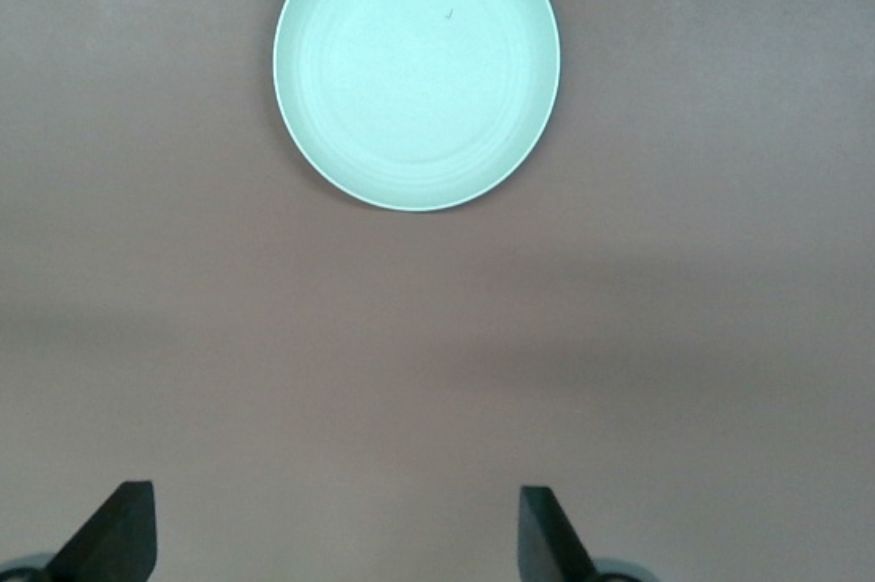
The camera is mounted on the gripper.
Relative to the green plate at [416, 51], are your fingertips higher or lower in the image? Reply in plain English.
The fingertips are lower in the image.
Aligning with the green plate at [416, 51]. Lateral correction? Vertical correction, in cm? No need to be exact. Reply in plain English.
Relative to where the gripper currently aims, the green plate at [416, 51] lies 4 centimetres to the right and 20 centimetres up.
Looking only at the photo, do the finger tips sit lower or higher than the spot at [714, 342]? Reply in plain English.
The finger tips are lower in the photo.
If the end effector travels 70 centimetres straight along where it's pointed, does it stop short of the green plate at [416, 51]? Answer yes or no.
No.
